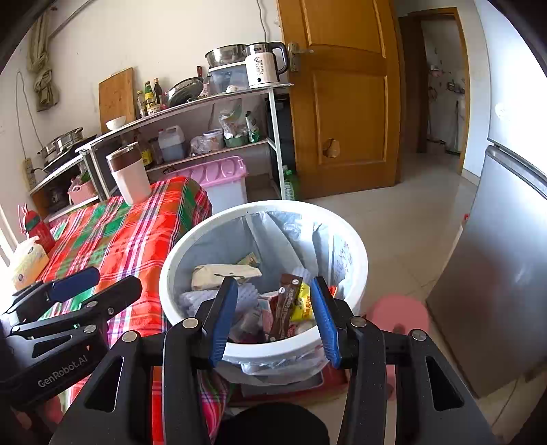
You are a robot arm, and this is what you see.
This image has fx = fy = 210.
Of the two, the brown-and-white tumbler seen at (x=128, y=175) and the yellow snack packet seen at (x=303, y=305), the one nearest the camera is the yellow snack packet.
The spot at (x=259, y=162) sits 55.7 in from the camera.
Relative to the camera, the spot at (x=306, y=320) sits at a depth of 8.8 in.
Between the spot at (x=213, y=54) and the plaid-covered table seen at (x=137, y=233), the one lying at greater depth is the spot at (x=213, y=54).
